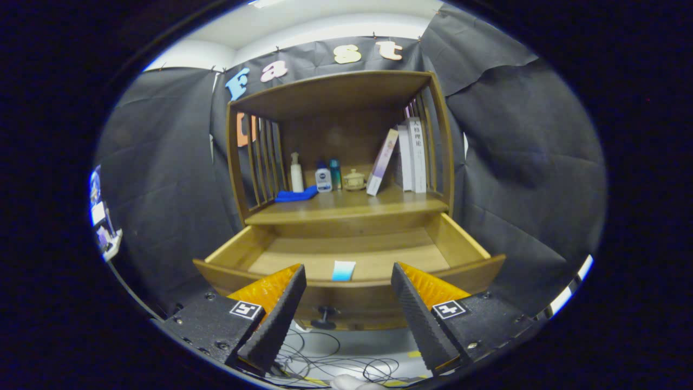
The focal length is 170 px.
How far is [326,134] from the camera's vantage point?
668 mm

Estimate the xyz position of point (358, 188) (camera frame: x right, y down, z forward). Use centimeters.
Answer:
(2.7, -4.2, 64.9)

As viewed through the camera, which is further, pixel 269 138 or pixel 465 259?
pixel 269 138

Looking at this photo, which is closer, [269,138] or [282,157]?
[269,138]

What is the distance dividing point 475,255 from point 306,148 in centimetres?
70.4

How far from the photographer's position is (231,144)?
14.43 inches

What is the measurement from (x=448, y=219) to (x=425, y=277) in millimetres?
276

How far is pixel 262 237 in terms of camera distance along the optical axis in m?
0.446

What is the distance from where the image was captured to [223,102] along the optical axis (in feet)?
2.814

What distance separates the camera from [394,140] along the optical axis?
498 mm

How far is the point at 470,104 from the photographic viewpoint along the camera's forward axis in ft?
2.074

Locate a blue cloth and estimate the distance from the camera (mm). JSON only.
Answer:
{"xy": [296, 194], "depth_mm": 594}

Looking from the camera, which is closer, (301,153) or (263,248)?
(263,248)

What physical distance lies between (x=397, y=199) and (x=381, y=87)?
0.383 m

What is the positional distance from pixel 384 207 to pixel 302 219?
0.651ft

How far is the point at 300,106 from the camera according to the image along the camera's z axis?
50.6 centimetres

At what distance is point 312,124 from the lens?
658mm

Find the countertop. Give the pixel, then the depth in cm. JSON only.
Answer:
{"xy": [346, 208], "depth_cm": 44.1}

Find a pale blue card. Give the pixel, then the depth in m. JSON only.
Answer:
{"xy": [343, 270], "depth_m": 0.342}

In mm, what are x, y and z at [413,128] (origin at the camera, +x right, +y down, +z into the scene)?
(189, -242, 469)
